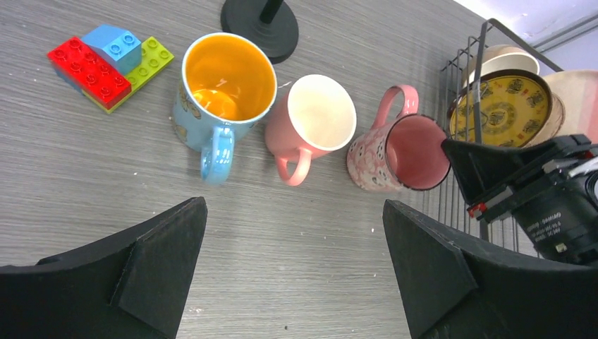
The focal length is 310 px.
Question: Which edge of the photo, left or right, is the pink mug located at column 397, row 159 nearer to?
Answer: right

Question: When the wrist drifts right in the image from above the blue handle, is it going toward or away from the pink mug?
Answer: toward

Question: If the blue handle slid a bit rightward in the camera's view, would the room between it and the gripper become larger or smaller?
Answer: smaller

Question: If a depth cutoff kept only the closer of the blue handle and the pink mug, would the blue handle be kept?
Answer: yes

